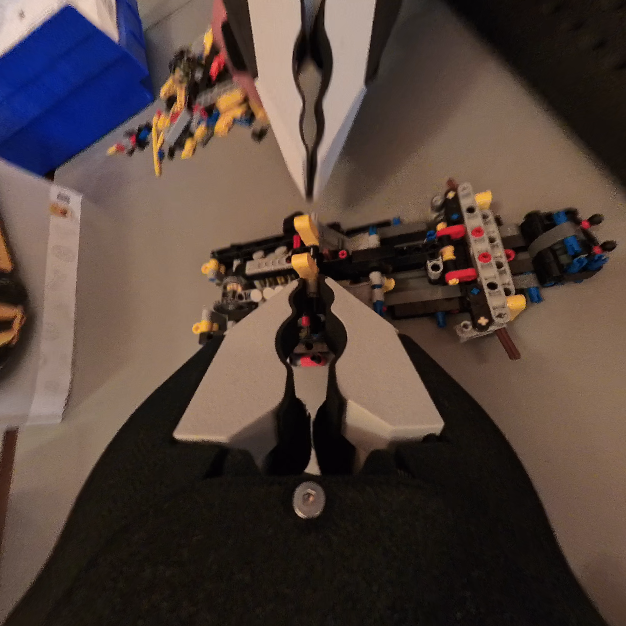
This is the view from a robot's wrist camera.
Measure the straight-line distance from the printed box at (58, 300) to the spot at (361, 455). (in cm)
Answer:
around 31.7 centimeters
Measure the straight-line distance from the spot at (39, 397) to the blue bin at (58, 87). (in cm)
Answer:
around 33.7 centimeters
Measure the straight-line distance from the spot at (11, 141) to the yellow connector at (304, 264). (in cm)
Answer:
around 46.1 centimeters
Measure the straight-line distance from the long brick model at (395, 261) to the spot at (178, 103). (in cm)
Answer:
around 32.8 centimeters
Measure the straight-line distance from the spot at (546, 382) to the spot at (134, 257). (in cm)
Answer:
around 34.1 centimeters
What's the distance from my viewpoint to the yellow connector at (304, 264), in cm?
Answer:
around 13.3 centimeters
